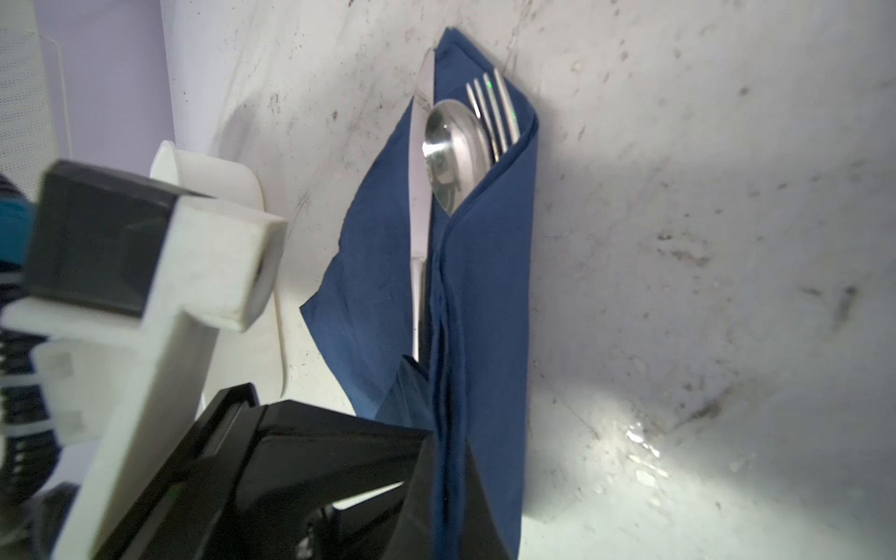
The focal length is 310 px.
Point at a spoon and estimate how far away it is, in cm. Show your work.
Location: (455, 141)
Endpoints: (425, 162), (489, 149)
Size in the image = √((489 - 425)² + (162 - 149)²) = 65 px
True size ≈ 2.8 cm
Depth = focal length · true size / size in the image = 310 · 2.8 / 65 = 13.4 cm
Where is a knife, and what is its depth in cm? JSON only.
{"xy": [418, 179], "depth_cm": 15.9}
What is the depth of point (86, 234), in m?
0.070
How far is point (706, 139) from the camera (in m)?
0.088
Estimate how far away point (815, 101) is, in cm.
7.5
